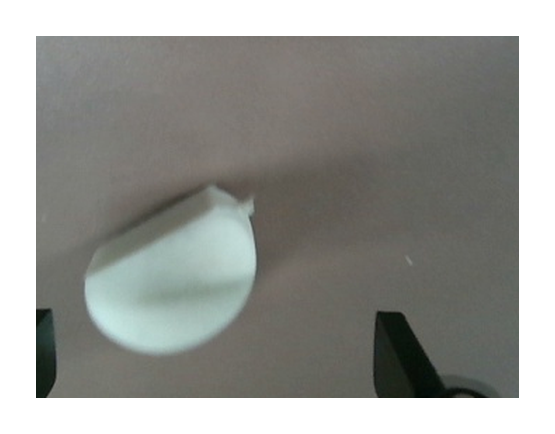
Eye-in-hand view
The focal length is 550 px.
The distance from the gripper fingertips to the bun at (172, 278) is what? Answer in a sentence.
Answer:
From the fingertips, the distance to the bun at (172, 278) comes to 3.9 cm.
